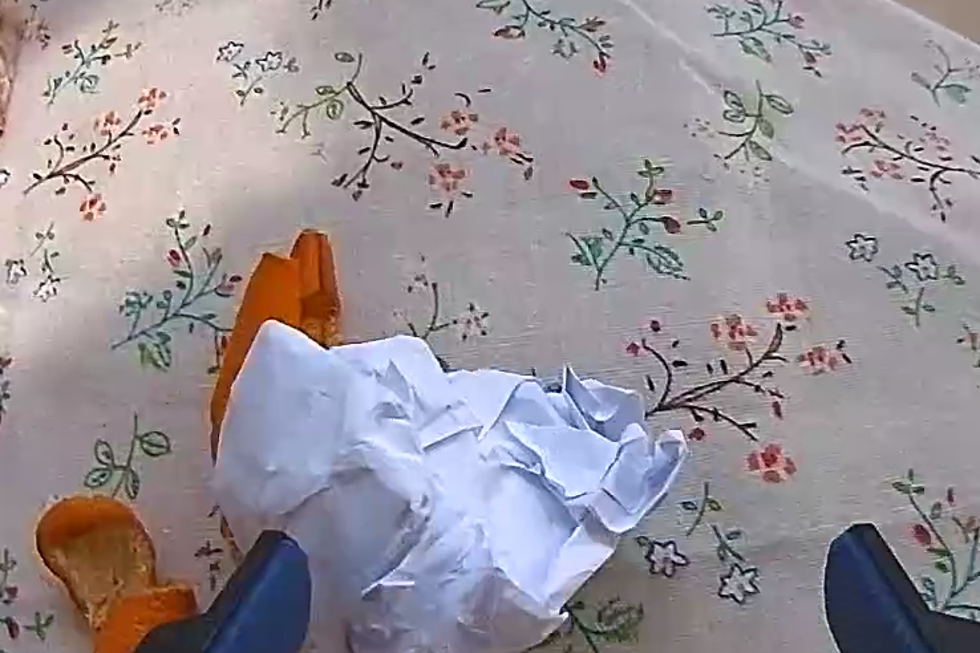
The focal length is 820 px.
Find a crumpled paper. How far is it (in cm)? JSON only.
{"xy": [440, 491], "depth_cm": 13.1}
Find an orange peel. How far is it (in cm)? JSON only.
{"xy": [108, 571], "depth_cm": 17.1}
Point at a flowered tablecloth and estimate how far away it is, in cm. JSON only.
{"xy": [851, 120], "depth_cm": 25.4}
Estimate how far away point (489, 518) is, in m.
0.138
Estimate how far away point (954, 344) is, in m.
0.201
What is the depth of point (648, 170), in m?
0.227
